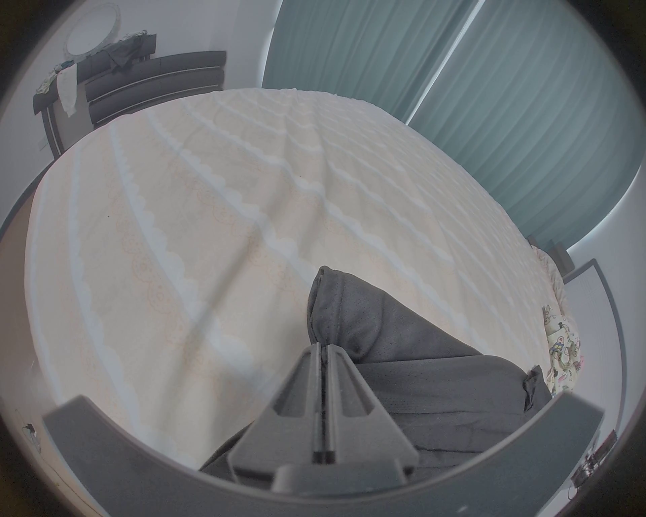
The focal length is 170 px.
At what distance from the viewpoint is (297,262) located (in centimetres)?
13.8

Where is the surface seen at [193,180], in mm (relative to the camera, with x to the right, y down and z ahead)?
(-134, -81, 146)

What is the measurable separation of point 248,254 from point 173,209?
0.283 ft

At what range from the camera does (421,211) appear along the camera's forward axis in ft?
0.836

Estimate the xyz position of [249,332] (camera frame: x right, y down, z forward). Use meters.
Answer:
(-0.046, 0.047, 0.102)

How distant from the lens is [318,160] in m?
0.224

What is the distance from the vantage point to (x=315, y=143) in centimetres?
25.3

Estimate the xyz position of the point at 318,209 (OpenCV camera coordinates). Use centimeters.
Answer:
(-0.4, -5.0, 17.5)

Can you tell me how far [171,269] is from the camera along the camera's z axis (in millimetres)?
101

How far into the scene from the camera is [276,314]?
0.371 ft

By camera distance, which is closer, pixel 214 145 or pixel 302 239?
pixel 302 239

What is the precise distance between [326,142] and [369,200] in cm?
15.1

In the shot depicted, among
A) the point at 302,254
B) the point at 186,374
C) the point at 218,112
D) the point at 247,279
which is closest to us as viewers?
the point at 186,374

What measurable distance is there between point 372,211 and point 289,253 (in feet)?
0.400

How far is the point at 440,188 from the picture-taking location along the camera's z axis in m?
0.357

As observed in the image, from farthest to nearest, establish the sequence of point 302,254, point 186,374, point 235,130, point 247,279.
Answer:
1. point 235,130
2. point 302,254
3. point 247,279
4. point 186,374

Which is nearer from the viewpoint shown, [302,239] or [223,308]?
[223,308]

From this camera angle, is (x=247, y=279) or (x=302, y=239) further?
(x=302, y=239)

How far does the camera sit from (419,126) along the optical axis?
41.40 inches

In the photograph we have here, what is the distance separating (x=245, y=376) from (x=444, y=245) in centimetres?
28.4

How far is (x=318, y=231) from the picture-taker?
6.36 inches

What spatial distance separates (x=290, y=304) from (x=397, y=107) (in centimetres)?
164.0

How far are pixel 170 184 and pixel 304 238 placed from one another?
151 millimetres
